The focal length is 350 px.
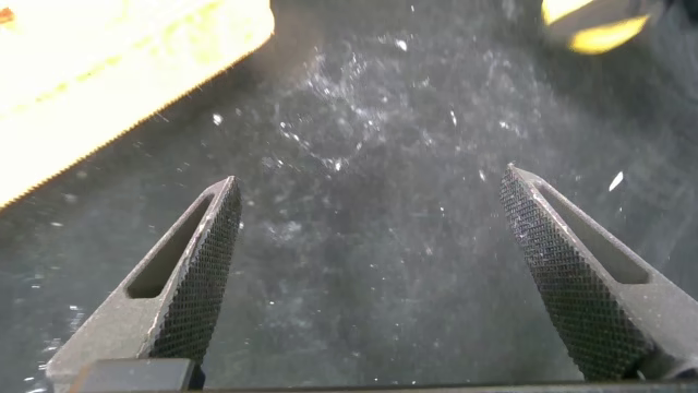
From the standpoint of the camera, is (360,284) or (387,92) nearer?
(360,284)

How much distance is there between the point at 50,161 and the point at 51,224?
0.038 m

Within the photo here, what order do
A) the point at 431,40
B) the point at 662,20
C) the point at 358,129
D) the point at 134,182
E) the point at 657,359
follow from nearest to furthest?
the point at 657,359 < the point at 134,182 < the point at 358,129 < the point at 431,40 < the point at 662,20

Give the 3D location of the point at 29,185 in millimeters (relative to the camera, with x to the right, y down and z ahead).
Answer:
(-189, -6, 211)

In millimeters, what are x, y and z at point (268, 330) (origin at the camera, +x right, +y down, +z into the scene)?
(-44, 81, 211)

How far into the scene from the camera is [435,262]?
0.793 ft

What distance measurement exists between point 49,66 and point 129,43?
3.8cm

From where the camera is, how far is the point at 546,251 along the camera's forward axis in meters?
0.092

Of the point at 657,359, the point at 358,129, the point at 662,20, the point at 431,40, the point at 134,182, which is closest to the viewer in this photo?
the point at 657,359

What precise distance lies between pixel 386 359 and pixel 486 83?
0.232m

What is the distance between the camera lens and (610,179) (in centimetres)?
28.7

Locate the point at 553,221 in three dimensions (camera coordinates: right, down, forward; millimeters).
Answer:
(54, 7, 89)

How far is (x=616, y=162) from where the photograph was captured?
29.4 centimetres

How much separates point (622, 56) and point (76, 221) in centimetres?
46.9

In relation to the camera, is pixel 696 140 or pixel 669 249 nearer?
pixel 669 249

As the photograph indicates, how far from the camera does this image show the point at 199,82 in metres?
0.253

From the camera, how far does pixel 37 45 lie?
234 millimetres

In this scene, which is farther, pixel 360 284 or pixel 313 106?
pixel 313 106

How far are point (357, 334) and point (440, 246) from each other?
0.083 m

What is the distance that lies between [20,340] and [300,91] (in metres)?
0.226

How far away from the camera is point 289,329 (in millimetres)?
213

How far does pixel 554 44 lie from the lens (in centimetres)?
32.3

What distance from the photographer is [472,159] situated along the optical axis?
0.271 m
